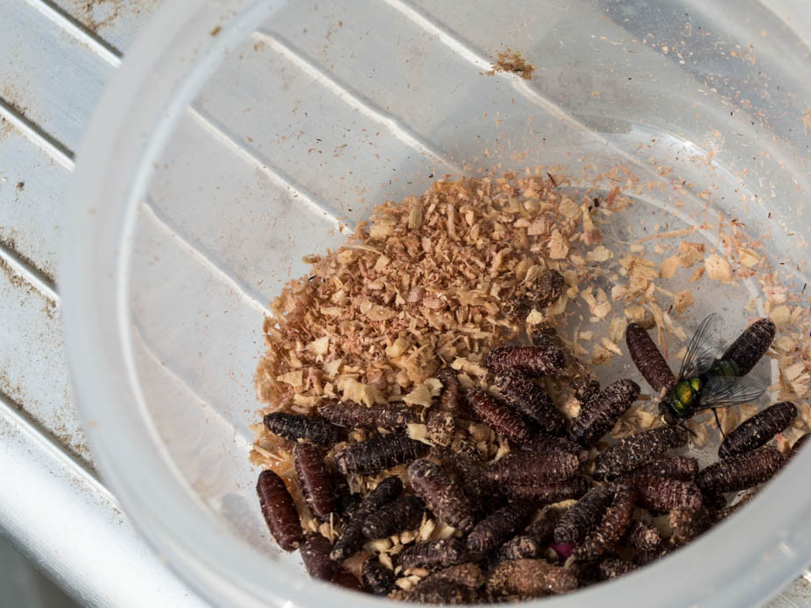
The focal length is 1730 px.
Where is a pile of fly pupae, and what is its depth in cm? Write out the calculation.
Position in the image: (532, 479)
Opposite edges: (269, 526), (794, 416)
Size in the image = sqrt((794 - 269)^2 + (526 - 416)^2) = 536 px
True size: about 6.1 cm
Depth = focal length * true size / size in the image = 1730 * 6.1 / 536 = 19.7 cm
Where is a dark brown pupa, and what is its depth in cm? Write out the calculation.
Position in the image: (368, 415)
Opposite edges: (316, 412), (418, 419)
Size in the image = sqrt((418 - 316)^2 + (419 - 412)^2) = 102 px
True size: about 1.2 cm
Depth = focal length * true size / size in the image = 1730 * 1.2 / 102 = 20.4 cm
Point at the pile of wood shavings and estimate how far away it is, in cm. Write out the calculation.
Position in the image: (423, 289)
Opposite edges: (256, 383), (622, 201)
Size in the image = sqrt((622 - 256)^2 + (383 - 201)^2) = 409 px
True size: about 4.9 cm
Depth = focal length * true size / size in the image = 1730 * 4.9 / 409 = 20.7 cm
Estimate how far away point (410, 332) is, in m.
0.20
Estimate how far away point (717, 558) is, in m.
0.16
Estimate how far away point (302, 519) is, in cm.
19.8
